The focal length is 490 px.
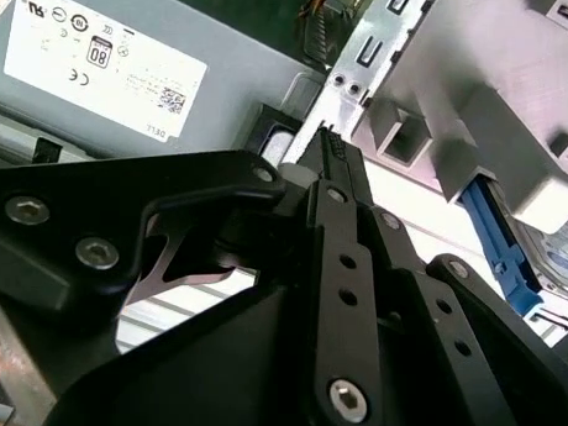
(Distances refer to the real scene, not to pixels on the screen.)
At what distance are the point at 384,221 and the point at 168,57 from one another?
123 millimetres

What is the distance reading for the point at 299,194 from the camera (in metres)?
0.126

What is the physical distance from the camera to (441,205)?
41.6 centimetres

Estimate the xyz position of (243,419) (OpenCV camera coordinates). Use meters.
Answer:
(-0.005, 0.027, 0.065)

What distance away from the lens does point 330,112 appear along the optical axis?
19.3cm

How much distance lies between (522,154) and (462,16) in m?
0.117

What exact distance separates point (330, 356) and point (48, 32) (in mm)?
186

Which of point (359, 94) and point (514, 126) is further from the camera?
point (514, 126)

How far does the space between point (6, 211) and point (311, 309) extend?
0.049 m

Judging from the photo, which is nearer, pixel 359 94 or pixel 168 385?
pixel 168 385

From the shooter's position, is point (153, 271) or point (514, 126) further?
point (514, 126)

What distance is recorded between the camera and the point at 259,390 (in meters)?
0.069

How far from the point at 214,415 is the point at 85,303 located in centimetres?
2.4

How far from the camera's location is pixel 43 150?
216 millimetres

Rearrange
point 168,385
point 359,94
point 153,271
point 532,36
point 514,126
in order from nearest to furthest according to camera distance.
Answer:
1. point 168,385
2. point 153,271
3. point 359,94
4. point 514,126
5. point 532,36

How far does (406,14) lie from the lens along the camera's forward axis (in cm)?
16.9

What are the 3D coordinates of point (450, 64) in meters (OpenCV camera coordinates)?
(0.119, -0.106, 0.341)

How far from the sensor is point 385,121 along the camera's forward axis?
34.5cm

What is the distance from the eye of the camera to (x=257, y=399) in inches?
2.68

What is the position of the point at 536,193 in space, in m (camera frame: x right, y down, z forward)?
(0.125, -0.010, 0.238)

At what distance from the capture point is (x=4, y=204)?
0.075 meters

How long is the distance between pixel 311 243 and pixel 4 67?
176mm

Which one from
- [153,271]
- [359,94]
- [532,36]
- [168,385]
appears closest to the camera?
[168,385]
